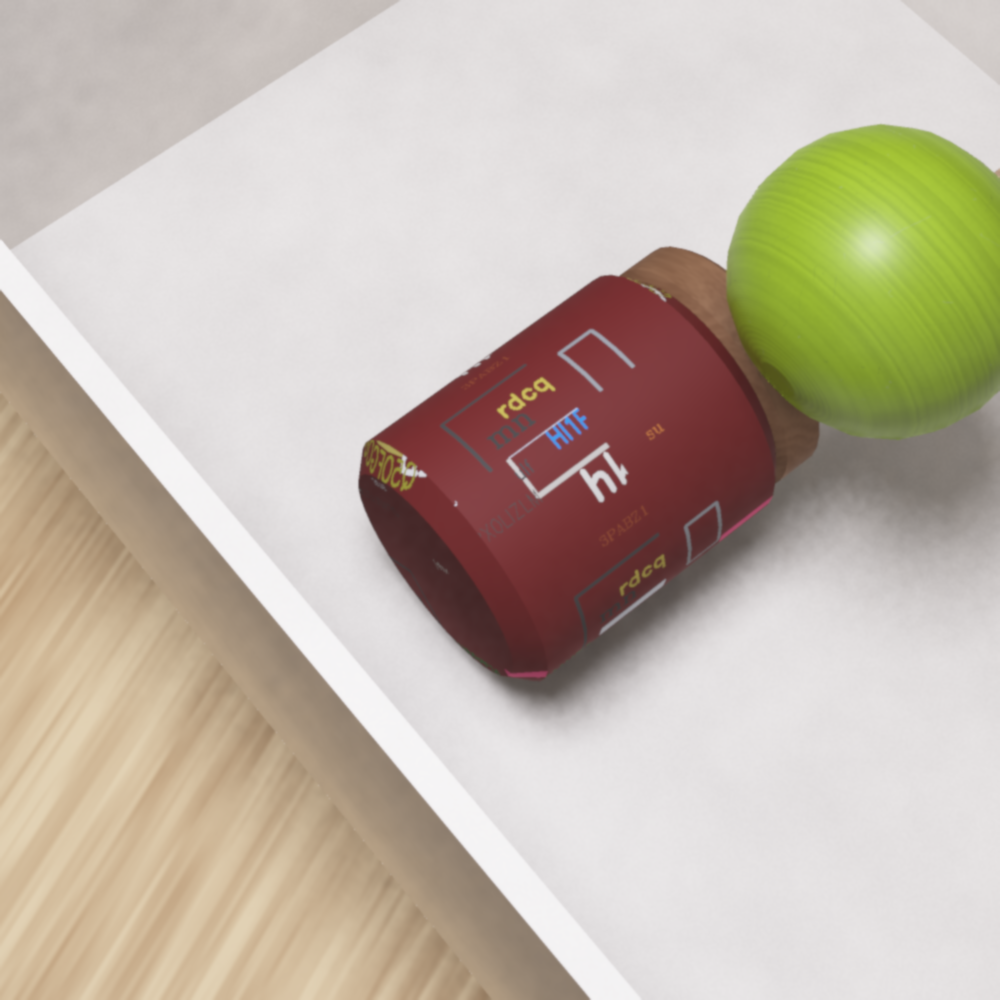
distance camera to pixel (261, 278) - 56.1 cm
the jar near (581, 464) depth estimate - 45.3 cm
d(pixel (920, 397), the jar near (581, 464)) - 8.0 cm
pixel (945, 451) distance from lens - 53.4 cm
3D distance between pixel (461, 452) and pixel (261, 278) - 13.4 cm
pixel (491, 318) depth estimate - 55.4 cm
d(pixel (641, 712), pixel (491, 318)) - 12.6 cm
